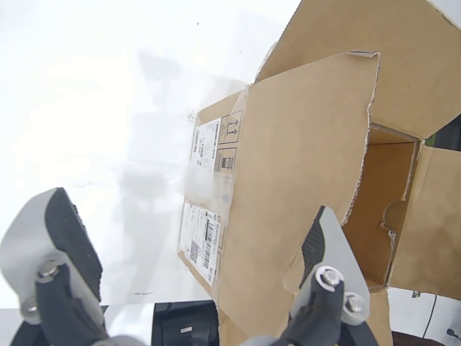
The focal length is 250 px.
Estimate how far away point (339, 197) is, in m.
0.14
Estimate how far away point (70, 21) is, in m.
0.31
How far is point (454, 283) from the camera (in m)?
0.34
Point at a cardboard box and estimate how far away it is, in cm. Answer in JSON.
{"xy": [332, 126], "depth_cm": 15.0}
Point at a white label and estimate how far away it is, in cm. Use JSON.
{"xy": [205, 143], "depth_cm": 33.2}
